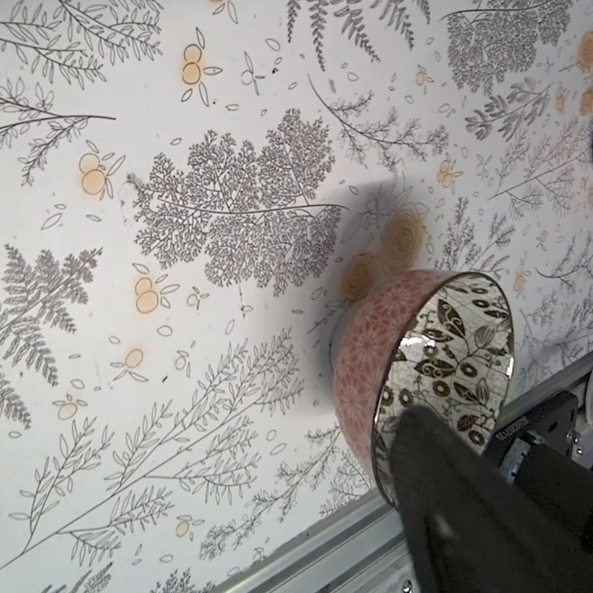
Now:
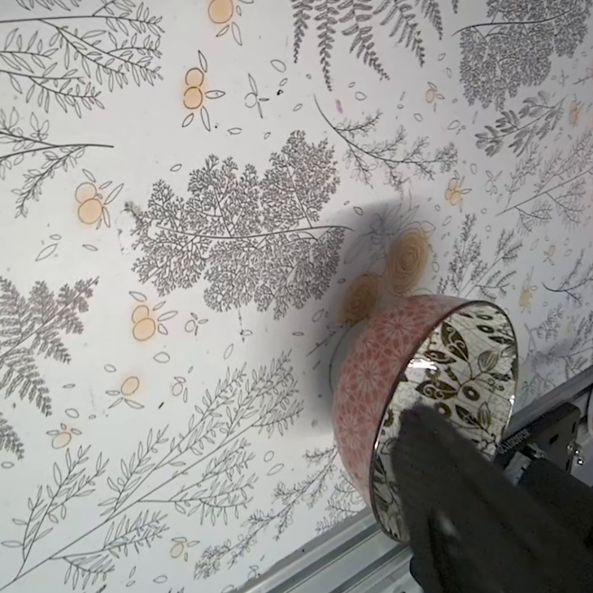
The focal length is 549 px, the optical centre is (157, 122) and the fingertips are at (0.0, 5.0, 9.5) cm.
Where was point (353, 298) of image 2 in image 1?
[351, 278]
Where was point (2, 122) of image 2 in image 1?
[9, 91]
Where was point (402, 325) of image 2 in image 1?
[399, 297]
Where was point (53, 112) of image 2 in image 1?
[57, 83]
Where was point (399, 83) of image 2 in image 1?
[390, 65]
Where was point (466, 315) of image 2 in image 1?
[461, 289]
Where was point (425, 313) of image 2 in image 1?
[421, 284]
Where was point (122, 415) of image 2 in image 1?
[126, 387]
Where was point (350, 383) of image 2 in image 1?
[350, 355]
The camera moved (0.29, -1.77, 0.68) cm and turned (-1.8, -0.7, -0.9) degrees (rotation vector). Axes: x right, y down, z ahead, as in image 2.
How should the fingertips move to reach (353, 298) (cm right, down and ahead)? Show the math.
Match in image 1: (351, 278)
Lens distortion: small
Corrected for the turn = (351, 278) rotated by (1.8, 0.7, 0.9) degrees = (355, 263)
Parallax in y = 263 - 298 = -35 px
Pixels from centre = 263 - 122 = 141 px
Depth = (focal length · move down - pixels from centre · move ahead) / parallax = (549 · (-1.77) - 141 · 0.68) / (-35) = (-971.73 - 95.88) / (-35) = -1067.61 / (-35) = 30.5 cm
Right of the camera ≈ 10.9 cm
Down from the camera ≈ 9.2 cm
From the fingertips = (right, down, depth) - fingertips = (10.9, 9.2, 30.5) - (0.0, 5.0, 9.5) = (10.9, 4.2, 21.0) cm
Between the fingers? no
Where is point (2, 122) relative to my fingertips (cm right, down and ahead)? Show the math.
Match in image 1: (9, 91)
Lens distortion: small
Corrected for the turn = (9, 91) rotated by (1.8, 0.7, 0.9) degrees = (16, 72)
Parallax in y = 72 - 122 = -50 px
Pixels from centre = 72 - 122 = -50 px
Depth = (focal length · move down - pixels from centre · move ahead) / parallax = (549 · (-1.77) - (-50) · 0.68) / (-50) = (-971.73 - (-34)) / (-50) = -937.73 / (-50) = 18.8 cm
Right of the camera = (x - centre x) · depth / focal length = (2 - 157) · 18.8 / 549 = -5.3 cm
Down from the camera = (y - centre y) · depth / focal length = (122 - 122) · 18.8 / 549 = 0.0 cm
From the fingertips = (right, down, depth) - fingertips = (-5.3, 0.0, 18.8) - (0.0, 5.0, 9.5) = (-5.3, -5.0, 9.3) cm
Between the fingers? no
